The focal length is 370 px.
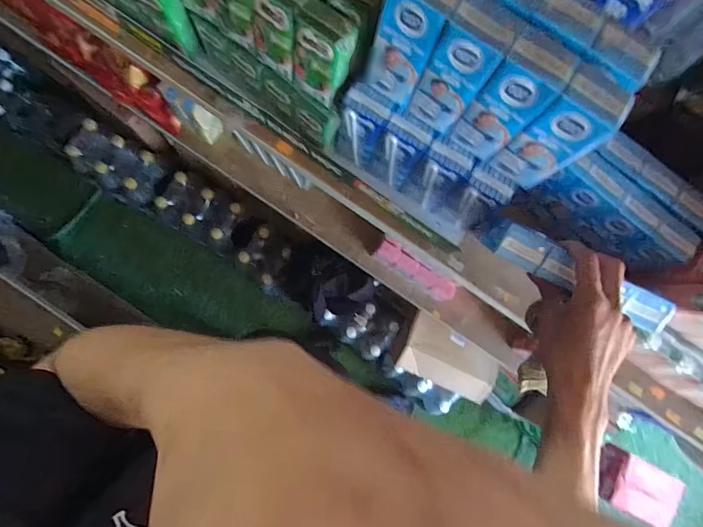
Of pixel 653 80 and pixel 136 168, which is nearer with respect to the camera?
pixel 653 80

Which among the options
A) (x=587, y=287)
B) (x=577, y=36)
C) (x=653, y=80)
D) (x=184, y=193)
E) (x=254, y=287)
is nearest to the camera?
(x=577, y=36)

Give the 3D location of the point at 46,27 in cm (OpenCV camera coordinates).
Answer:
(-66.2, -51.3, 80.8)

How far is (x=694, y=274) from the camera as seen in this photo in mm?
411

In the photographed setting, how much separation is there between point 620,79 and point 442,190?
0.187 m

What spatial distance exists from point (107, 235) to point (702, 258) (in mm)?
1628

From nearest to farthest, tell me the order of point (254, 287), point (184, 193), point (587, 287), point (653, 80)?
point (587, 287)
point (653, 80)
point (184, 193)
point (254, 287)

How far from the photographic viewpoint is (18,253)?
1.208 metres

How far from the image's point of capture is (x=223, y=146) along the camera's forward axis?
90.3 cm

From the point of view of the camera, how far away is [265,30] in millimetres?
363

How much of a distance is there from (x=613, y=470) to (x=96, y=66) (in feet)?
6.145

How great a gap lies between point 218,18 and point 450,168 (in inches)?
11.49

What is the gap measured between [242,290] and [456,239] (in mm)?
1035

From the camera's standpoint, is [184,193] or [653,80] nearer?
[653,80]

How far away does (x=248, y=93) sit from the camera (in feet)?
1.502

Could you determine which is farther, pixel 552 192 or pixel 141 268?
pixel 141 268

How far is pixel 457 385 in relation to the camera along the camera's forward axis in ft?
4.024

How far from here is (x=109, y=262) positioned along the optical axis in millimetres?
1398

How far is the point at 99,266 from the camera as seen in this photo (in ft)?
4.552

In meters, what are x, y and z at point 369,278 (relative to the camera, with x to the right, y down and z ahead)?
(0.048, 0.042, 1.010)

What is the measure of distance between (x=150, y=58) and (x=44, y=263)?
1.163 meters

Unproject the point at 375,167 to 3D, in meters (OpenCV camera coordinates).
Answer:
(0.031, -0.122, 0.471)

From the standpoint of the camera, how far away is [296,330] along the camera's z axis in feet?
4.407
